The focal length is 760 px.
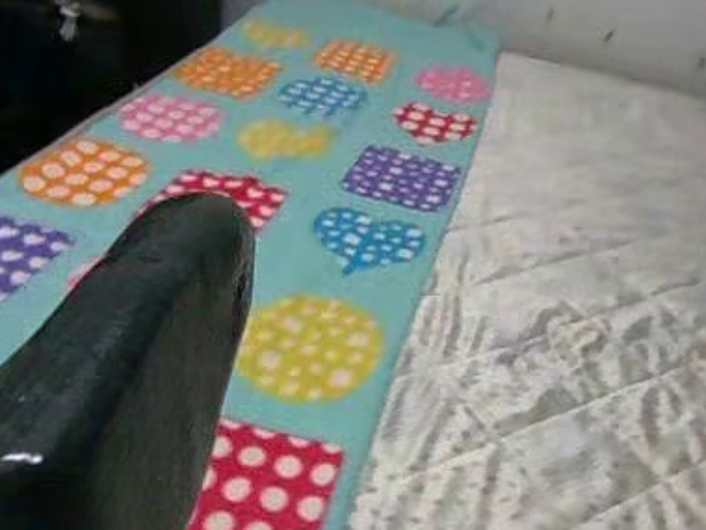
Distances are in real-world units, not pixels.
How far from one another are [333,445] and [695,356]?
14.73 inches

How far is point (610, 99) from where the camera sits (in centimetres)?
124.9

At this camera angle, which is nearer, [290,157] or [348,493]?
[348,493]

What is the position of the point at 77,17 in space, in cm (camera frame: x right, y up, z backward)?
(-44.2, 40.3, -125.7)

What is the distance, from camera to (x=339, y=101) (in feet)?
3.556

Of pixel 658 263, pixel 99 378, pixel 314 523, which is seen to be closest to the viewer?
pixel 99 378

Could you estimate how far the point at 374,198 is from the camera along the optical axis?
0.888 m

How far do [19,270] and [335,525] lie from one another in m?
0.379

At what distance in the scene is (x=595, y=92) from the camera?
1.263 metres

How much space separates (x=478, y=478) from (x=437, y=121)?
616mm

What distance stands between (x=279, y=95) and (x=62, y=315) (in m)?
1.027

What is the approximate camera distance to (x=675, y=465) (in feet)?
1.976

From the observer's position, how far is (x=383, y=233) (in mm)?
832

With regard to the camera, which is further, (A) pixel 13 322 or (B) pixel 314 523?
(A) pixel 13 322

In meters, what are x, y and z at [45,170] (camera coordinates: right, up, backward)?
(-0.326, 0.104, -0.855)

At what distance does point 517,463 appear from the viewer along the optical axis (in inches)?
23.34

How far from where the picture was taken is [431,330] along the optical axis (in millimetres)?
713

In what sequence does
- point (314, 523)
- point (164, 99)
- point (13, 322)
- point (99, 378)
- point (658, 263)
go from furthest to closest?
point (164, 99), point (658, 263), point (13, 322), point (314, 523), point (99, 378)

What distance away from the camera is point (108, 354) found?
0.068 metres

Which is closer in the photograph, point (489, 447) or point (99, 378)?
point (99, 378)

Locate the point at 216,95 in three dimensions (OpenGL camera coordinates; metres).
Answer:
(-0.182, 0.231, -1.042)

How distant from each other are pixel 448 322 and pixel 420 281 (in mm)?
63
